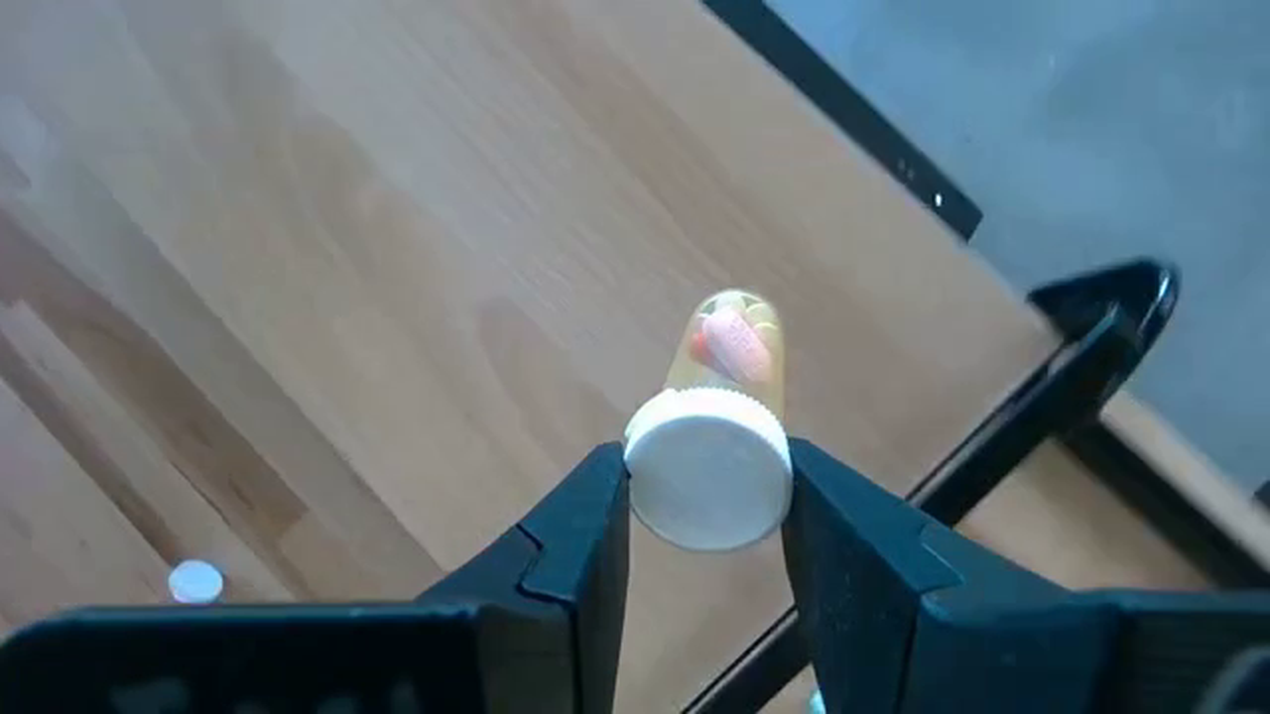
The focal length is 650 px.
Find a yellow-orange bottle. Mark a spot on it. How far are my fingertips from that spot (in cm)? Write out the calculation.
Where the fingertips would meet: pixel (711, 469), depth ~ 10.9 cm
Yellow-orange bottle: pixel (707, 445), depth ~ 9.2 cm
Ahead = object depth - fingertip depth = 9.2 - 10.9 = -1.7 cm
Right of the fingertips ~ -0.2 cm
Down from the fingertips ~ -0.6 cm
Straight-line distance = sqrt(ahead**2 + right**2 + down**2) = sqrt((-1.7)**2 + (-0.2)**2 + (-0.6)**2) = 1.8 cm
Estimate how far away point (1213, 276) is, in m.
1.11
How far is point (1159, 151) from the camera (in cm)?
112.0
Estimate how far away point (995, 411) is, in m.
0.20
